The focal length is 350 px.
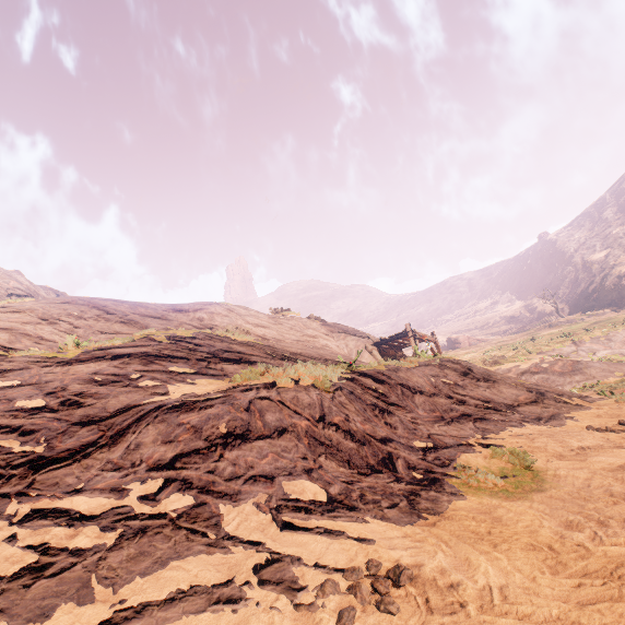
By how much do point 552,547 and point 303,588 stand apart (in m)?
2.20

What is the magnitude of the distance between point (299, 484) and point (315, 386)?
219 cm

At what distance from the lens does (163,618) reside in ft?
7.10

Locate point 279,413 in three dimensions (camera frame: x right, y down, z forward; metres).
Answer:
(-0.47, 1.41, 4.85)

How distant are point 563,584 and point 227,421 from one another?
352 centimetres

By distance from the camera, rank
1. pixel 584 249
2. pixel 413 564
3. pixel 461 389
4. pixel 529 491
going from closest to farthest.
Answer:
pixel 413 564 < pixel 529 491 < pixel 461 389 < pixel 584 249

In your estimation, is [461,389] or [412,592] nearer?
[412,592]

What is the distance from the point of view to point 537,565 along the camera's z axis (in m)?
2.83

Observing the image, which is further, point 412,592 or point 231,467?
point 231,467

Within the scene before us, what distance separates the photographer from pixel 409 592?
98.0 inches

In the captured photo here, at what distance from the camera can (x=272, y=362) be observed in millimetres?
9578

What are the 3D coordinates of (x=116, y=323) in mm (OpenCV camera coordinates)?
(-6749, 416, 11719)

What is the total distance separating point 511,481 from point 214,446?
3.84 m

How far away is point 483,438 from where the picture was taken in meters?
6.22

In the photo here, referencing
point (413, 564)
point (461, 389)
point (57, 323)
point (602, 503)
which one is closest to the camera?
point (413, 564)

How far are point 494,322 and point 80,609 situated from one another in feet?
288

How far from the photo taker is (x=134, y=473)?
3863mm

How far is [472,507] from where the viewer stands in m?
4.03

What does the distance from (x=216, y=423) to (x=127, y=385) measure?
277 centimetres

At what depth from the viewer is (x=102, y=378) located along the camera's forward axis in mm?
6401

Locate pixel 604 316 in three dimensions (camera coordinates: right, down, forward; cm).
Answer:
(4375, 66, 5447)

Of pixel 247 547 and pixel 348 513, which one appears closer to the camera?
pixel 247 547

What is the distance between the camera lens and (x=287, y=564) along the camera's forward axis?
106 inches
